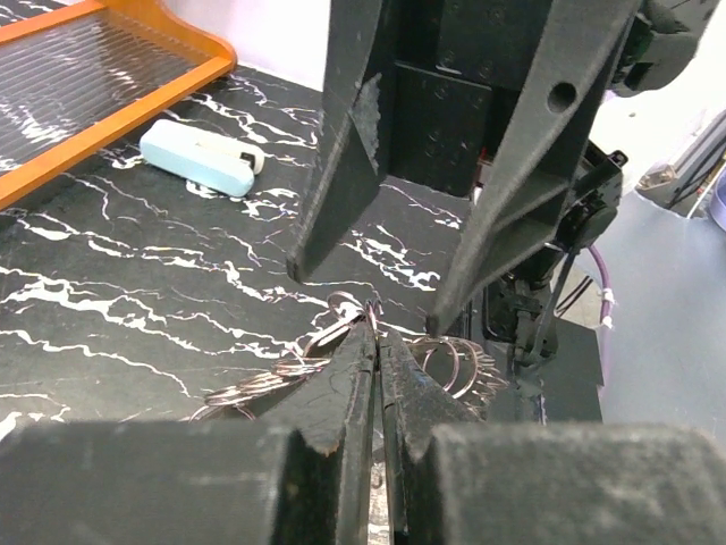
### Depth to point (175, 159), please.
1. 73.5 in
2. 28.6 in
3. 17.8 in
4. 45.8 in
3. 17.8 in

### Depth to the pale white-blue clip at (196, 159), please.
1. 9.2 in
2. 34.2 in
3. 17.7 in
3. 17.7 in

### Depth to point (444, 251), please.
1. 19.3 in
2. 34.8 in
1. 19.3 in

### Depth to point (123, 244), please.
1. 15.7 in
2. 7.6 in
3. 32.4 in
1. 15.7 in

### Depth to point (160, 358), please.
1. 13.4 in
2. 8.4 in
1. 13.4 in

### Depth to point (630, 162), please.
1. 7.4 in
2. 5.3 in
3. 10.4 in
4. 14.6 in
4. 14.6 in

